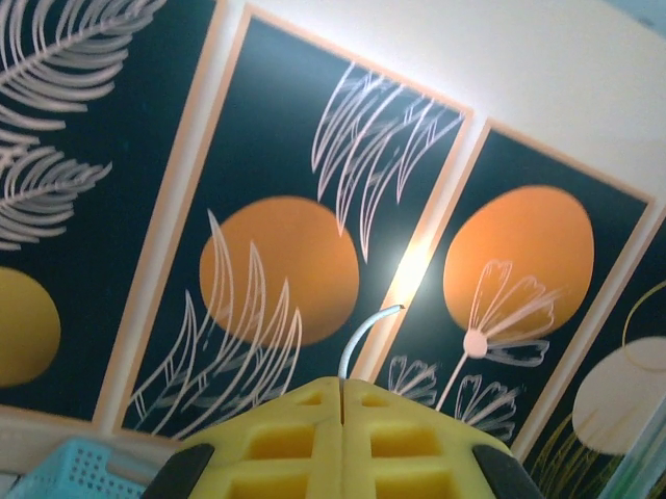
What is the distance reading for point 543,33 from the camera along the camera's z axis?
551mm

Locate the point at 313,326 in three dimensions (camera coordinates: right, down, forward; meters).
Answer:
(-0.026, 0.113, 0.620)

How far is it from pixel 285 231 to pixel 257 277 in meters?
0.08

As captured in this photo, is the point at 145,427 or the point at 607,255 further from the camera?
the point at 607,255

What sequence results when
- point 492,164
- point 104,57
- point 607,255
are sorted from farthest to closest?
point 607,255
point 492,164
point 104,57

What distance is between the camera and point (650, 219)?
0.66m

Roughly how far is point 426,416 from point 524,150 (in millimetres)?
610

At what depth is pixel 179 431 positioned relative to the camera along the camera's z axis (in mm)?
632

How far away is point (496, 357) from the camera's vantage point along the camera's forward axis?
2.261 feet

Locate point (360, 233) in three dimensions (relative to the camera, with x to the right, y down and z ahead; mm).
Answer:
(42, -26, 590)

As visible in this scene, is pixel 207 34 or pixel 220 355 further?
pixel 220 355

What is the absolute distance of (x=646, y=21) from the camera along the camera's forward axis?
56.7 centimetres

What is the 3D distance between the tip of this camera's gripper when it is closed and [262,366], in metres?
0.56

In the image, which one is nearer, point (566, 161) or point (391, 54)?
point (391, 54)

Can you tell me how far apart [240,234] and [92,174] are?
0.649 ft

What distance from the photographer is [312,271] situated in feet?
1.95

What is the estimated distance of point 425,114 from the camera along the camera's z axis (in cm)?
55.7

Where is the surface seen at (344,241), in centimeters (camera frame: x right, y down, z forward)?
(2.0, -1.5, 59.0)

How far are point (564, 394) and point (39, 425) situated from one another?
0.86 m

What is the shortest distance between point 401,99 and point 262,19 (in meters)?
0.20

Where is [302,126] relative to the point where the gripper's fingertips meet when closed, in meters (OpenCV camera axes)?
(-0.039, -0.198, 0.442)

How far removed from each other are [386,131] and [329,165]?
0.296 ft

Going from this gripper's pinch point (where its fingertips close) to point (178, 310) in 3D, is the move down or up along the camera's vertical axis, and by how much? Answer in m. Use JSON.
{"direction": "down", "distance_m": 0.048}

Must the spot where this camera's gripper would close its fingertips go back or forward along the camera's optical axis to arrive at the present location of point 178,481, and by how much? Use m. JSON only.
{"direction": "back", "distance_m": 0.038}

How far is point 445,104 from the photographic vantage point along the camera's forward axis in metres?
0.56

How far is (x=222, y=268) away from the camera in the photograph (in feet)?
1.88

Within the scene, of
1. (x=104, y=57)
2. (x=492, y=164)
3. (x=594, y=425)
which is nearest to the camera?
(x=104, y=57)
